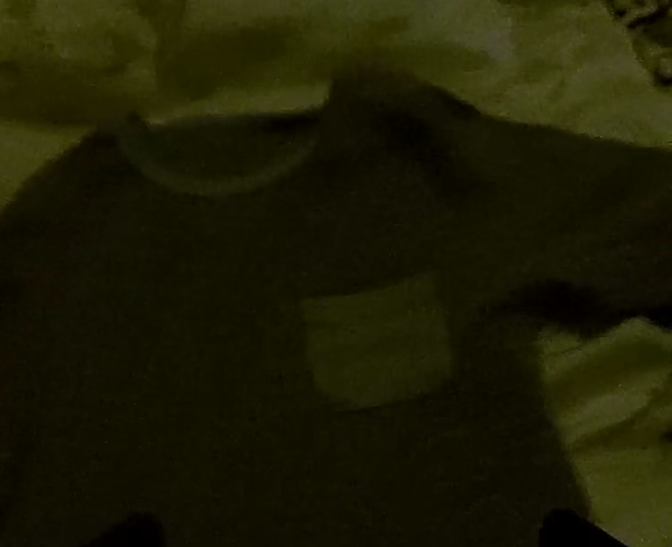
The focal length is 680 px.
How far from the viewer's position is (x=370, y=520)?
0.276 metres

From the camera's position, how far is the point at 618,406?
0.288 metres

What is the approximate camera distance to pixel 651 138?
1.278 feet

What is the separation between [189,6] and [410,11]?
14.7cm

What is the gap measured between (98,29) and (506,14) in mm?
298

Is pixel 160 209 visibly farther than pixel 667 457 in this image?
Yes

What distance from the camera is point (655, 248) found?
327 millimetres

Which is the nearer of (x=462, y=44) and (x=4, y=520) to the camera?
(x=4, y=520)

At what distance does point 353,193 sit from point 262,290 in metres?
0.070

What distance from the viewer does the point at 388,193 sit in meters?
0.348

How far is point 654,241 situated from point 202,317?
0.235m

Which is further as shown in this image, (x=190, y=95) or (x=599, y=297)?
(x=190, y=95)

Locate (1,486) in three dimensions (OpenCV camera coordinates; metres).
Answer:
(-0.169, 0.101, 0.298)

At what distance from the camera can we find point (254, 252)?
1.118 feet

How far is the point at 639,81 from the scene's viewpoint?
45.7cm

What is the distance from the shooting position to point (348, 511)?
0.279 meters

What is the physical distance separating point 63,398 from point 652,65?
1.599 ft

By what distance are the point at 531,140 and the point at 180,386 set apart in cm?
22.4

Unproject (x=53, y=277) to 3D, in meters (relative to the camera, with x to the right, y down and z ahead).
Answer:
(-0.153, -0.001, 0.346)

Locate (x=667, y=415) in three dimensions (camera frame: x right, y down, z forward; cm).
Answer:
(15.7, 6.4, 28.9)

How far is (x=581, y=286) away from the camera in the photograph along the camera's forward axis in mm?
314
